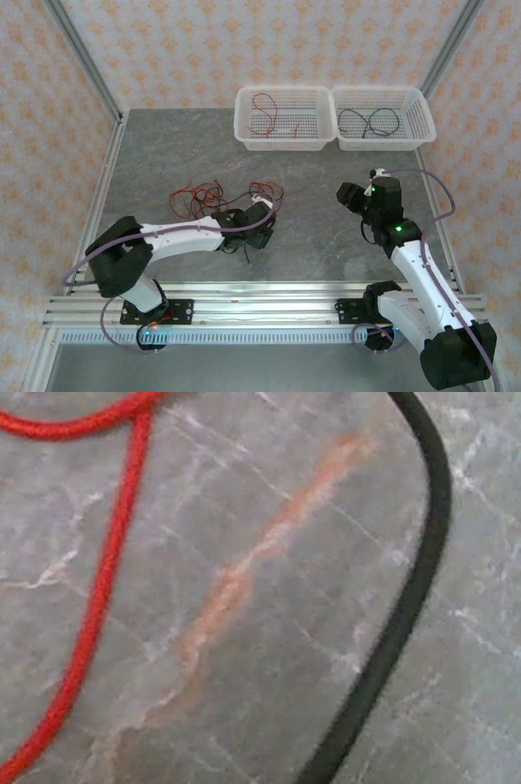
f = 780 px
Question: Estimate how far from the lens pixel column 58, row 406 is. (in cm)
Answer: 14.6

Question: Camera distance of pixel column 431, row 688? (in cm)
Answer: 14.5

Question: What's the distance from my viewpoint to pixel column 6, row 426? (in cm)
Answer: 14.2

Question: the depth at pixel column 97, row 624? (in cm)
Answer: 14.2

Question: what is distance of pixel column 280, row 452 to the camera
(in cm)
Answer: 14.7

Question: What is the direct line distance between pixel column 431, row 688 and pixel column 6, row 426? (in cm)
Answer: 9.2

